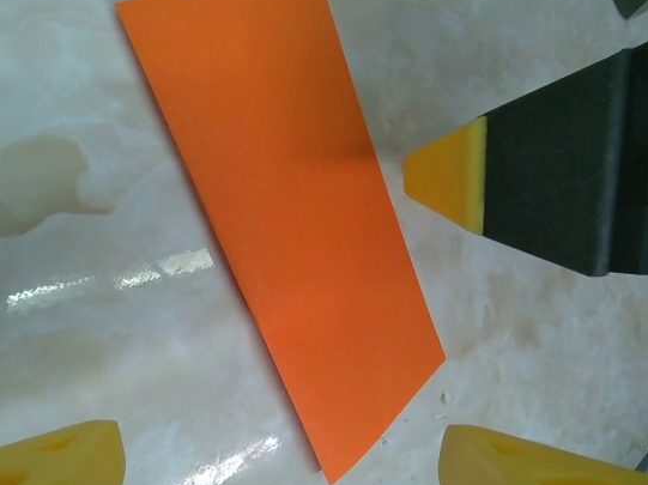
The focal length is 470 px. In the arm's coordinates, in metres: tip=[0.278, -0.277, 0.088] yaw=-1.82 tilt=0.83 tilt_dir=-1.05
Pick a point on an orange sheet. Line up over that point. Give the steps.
Orange sheet: at (242, 59)
Spot straight below the gripper: (139, 392)
Error right in the image ≈ 0.034 m
Error up in the image ≈ 0.124 m
Image right, in the arm's axes = (cos(yaw), sin(yaw)) = (cos(-1.82), sin(-1.82)) = (-0.247, -0.969)
Image up, in the arm's axes = (-sin(yaw), cos(yaw)) = (0.969, -0.247)
Move = error right * image right + error up * image up = 0.034 * (-0.247, -0.969) + 0.124 * (0.969, -0.247) = (0.112, -0.064) m
Goal = tip + move = (0.278, -0.277) + (0.112, -0.064) = (0.390, -0.341) m
Length of the move = sqrt(0.112^2 + (-0.064)^2) = 0.129 m
Lined up already (within 0.02 m)? 0.129 >= 0.02, so no
